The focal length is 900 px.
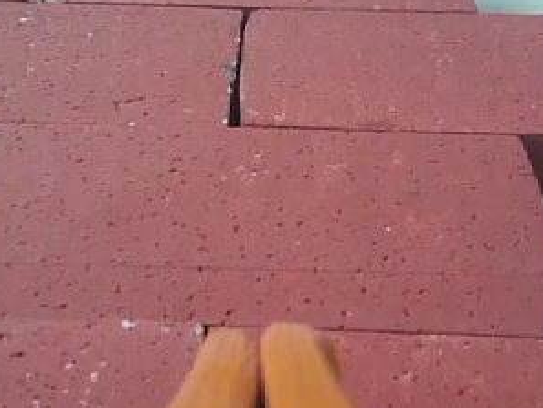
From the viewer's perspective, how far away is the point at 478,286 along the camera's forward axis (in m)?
0.319

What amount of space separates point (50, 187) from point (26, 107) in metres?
0.065

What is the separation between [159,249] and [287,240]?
4.7cm

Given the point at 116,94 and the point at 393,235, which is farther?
the point at 116,94

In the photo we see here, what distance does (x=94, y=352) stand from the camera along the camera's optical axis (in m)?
0.290

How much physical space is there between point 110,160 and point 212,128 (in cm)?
4.8

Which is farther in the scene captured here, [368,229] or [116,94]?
[116,94]

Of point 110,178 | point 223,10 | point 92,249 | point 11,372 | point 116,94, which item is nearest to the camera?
point 11,372

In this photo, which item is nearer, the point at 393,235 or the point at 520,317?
the point at 520,317

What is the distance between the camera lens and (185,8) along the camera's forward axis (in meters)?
0.487

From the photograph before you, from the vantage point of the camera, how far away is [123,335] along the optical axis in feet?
0.967

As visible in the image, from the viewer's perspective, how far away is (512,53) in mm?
450

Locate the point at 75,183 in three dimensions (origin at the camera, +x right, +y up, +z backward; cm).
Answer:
(-7.8, 0.8, -36.0)

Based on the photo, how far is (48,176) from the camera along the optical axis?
363 mm

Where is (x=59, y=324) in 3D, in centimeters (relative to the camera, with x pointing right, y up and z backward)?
(-7.0, -3.9, -29.8)

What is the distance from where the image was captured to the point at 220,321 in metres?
0.303

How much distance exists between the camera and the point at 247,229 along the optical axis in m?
0.340

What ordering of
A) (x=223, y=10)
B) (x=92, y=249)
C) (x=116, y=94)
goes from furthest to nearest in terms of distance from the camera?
1. (x=223, y=10)
2. (x=116, y=94)
3. (x=92, y=249)

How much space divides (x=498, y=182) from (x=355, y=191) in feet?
0.193

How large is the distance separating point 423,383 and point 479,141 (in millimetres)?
139

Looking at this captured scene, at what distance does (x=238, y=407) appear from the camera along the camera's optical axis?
9.4 cm

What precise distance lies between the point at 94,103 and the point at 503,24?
0.220 m

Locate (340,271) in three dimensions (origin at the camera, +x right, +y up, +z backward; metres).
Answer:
(0.025, -0.024, -0.322)
